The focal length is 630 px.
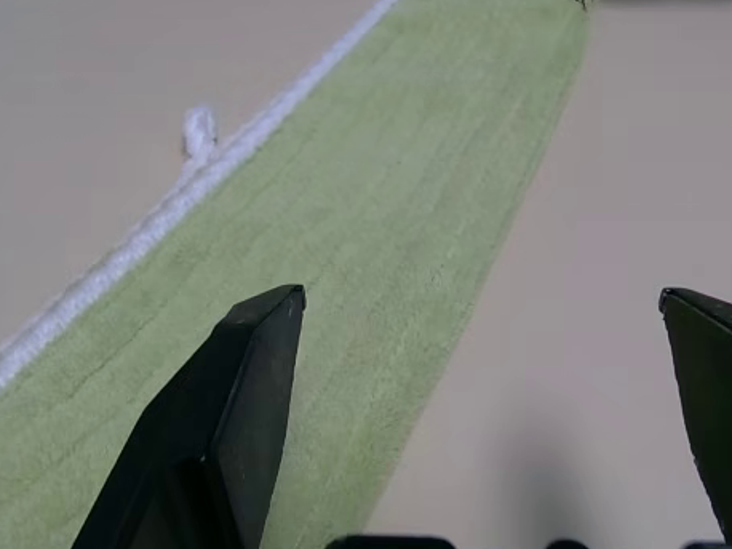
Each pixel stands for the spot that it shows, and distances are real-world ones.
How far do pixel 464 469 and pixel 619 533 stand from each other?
0.146ft

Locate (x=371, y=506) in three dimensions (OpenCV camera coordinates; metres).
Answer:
(0.002, 0.063, 0.175)

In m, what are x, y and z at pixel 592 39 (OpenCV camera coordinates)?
(0.128, -0.133, 0.342)

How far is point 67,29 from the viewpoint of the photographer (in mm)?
370

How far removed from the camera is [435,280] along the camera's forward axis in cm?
21.8

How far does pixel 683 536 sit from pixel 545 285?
91 mm

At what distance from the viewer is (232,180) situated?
0.848 feet

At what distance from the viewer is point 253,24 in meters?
0.366

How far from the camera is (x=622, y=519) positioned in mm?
169

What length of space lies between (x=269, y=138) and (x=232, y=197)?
0.043 meters

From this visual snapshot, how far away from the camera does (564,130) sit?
0.286 meters

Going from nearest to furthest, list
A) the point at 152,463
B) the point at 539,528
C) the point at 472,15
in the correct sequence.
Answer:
the point at 152,463 < the point at 539,528 < the point at 472,15

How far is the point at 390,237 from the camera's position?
230mm

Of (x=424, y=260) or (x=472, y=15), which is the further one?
(x=472, y=15)

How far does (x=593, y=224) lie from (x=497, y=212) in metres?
0.039

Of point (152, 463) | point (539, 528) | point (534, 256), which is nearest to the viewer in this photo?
point (152, 463)

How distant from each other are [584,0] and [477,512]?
31.1 centimetres

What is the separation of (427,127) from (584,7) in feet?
0.509

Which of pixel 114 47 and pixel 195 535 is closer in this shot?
pixel 195 535

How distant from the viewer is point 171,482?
0.254ft

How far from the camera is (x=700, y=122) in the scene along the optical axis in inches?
11.27

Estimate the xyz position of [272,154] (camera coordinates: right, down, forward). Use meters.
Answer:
(-0.039, -0.050, 0.269)

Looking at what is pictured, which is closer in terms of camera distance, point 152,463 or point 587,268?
point 152,463
